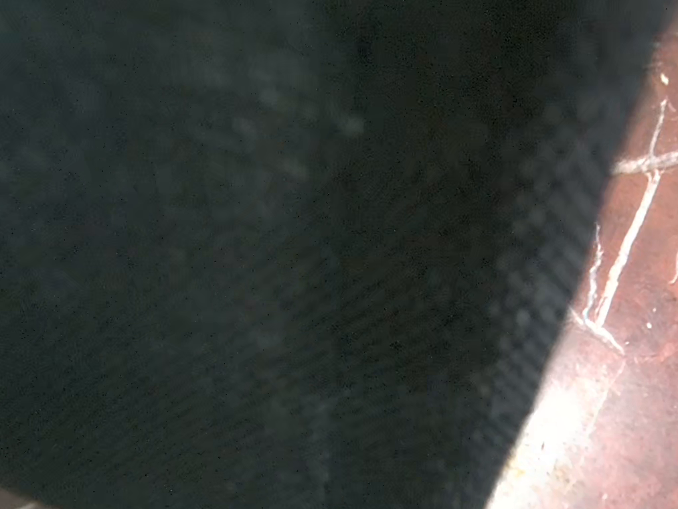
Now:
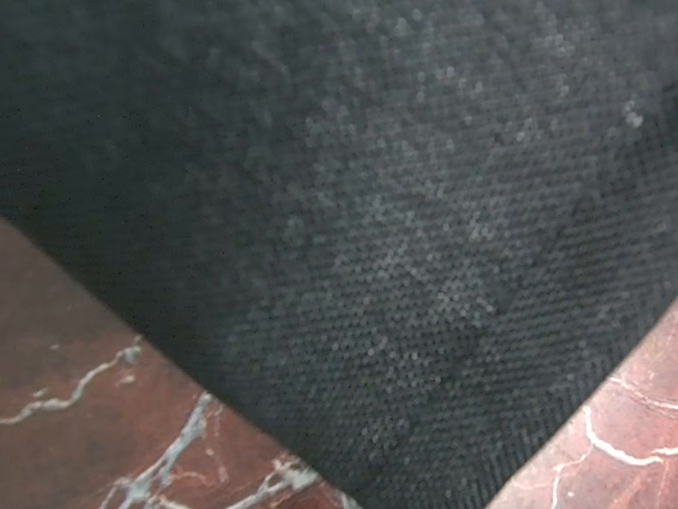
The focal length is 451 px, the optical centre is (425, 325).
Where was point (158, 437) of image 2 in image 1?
out of view
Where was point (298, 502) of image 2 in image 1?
out of view
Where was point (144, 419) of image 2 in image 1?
out of view
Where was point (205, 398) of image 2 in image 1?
out of view
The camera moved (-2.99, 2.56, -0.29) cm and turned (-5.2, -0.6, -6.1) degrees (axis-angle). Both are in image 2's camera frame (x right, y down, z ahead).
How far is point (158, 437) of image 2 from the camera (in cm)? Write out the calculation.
In image 1: out of view, so can't triangulate
Depth ≈ 10.4 cm
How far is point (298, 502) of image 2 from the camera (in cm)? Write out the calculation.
In image 1: out of view, so can't triangulate
Depth ≈ 11.0 cm
